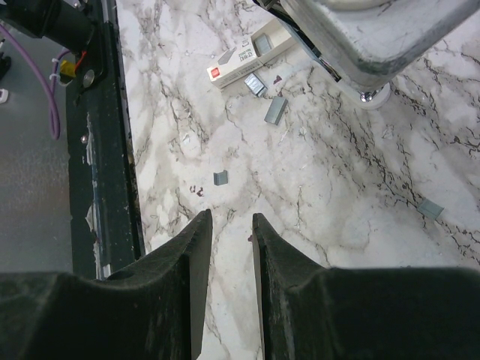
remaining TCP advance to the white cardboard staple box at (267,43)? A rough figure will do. 21 centimeters
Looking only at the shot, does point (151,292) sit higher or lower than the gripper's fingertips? lower
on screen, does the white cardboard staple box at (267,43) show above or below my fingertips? above
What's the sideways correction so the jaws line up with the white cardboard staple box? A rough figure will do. 3 centimeters to the right
